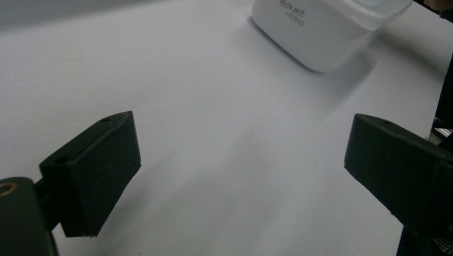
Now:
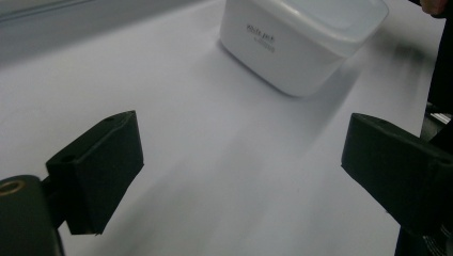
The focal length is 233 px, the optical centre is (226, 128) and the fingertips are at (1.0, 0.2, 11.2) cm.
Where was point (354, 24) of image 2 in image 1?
[381, 4]
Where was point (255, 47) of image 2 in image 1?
[285, 22]
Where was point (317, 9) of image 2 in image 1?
out of view
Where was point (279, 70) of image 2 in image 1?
[305, 45]
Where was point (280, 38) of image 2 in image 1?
[310, 12]
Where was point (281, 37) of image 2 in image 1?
[311, 11]
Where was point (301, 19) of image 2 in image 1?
out of view
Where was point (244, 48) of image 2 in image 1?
[274, 23]
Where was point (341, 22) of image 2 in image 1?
[369, 2]
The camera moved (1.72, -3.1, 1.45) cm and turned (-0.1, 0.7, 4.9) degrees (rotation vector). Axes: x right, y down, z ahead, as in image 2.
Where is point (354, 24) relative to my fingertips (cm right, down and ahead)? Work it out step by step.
In image 1: (381, 4)
Lens distortion: small
Corrected for the turn = (381, 4) rotated by (0.1, -0.7, -4.9) degrees = (366, -8)
Parallax in y = -8 − 24 = -32 px
Pixels from centre = -8 − 128 = -136 px
Depth = (focal length × move down − pixels from centre × move ahead) / parallax = (233 × (-3.1) − (-136) × 1.45) / (-32) = (-722.3 − (-197.2)) / (-32) = -525.1 / (-32) = 16.4 cm
Right of the camera = (x − centre x) × depth / focal length = (354 − 226) × 16.4 / 233 = 9.0 cm
Down from the camera = (y − centre y) × depth / focal length = (24 − 128) × 16.4 / 233 = -7.3 cm
Offset = (right, down, depth) − fingertips = (9.0, -7.3, 16.4) − (1.0, 0.2, 11.2) = (8.0, -7.5, 5.2) cm
Between the fingers? no
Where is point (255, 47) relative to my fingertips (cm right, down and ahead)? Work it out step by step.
In image 1: (285, 22)
Lens distortion: small
Corrected for the turn = (285, 22) rotated by (0.1, -0.7, -4.9) degrees = (273, 17)
Parallax in y = 17 − 47 = -30 px
Pixels from centre = 17 − 128 = -111 px
Depth = (focal length × move down − pixels from centre × move ahead) / parallax = (233 × (-3.1) − (-111) × 1.45) / (-30) = (-722.3 − (-160.95)) / (-30) = -561.35 / (-30) = 18.7 cm
Right of the camera = (x − centre x) × depth / focal length = (255 − 226) × 18.7 / 233 = 2.3 cm
Down from the camera = (y − centre y) × depth / focal length = (47 − 128) × 18.7 / 233 = -6.5 cm
Offset = (right, down, depth) − fingertips = (2.3, -6.5, 18.7) − (1.0, 0.2, 11.2) = (1.3, -6.7, 7.5) cm
Between the fingers? no
